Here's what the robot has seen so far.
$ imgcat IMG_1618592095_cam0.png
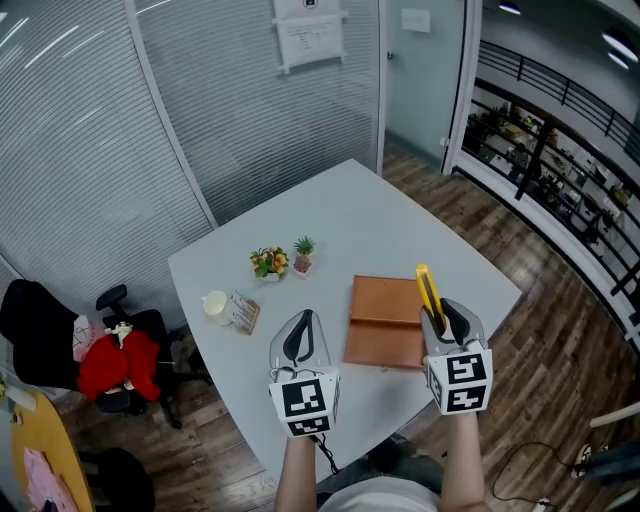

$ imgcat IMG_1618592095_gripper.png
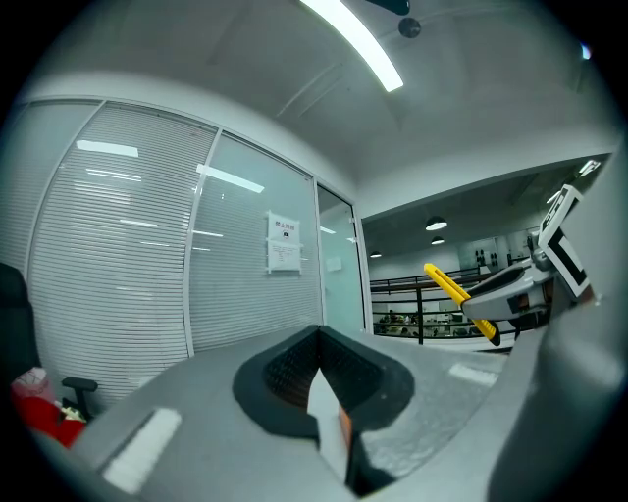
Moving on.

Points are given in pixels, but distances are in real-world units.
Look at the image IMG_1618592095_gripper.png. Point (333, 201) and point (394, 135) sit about 1.69 meters from each other.
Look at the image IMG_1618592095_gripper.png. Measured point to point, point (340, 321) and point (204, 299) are 1.40 meters apart.
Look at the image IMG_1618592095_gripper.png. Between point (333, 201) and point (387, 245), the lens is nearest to point (333, 201).
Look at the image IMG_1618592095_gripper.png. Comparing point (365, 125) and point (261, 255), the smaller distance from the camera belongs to point (261, 255).
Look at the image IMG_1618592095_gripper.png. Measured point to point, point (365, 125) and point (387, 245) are 4.48 meters apart.
